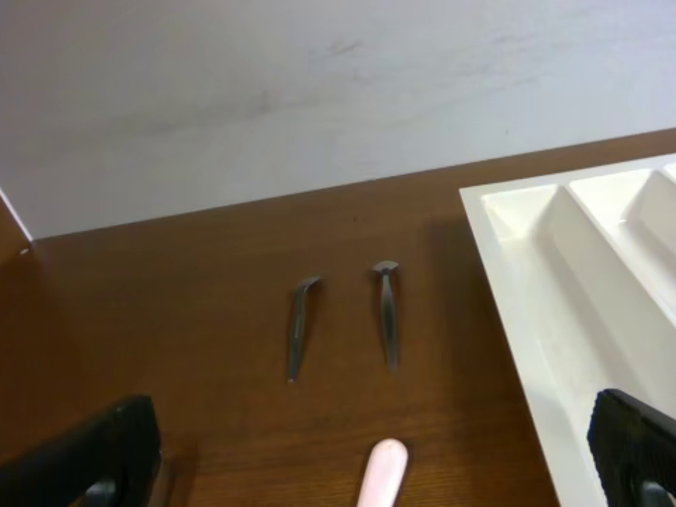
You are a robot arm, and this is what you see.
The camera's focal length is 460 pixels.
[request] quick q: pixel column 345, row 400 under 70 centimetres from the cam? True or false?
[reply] true
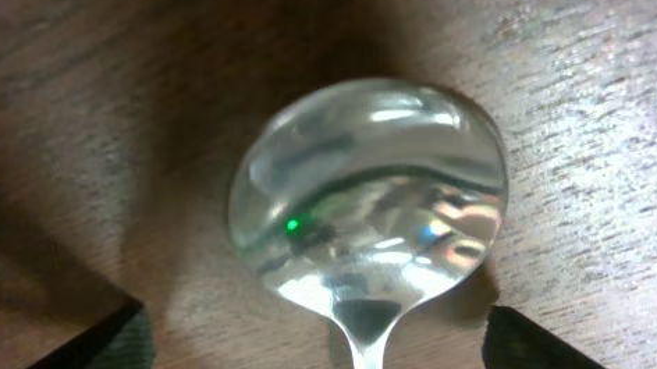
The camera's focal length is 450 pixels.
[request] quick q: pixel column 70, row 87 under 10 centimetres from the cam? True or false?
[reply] true
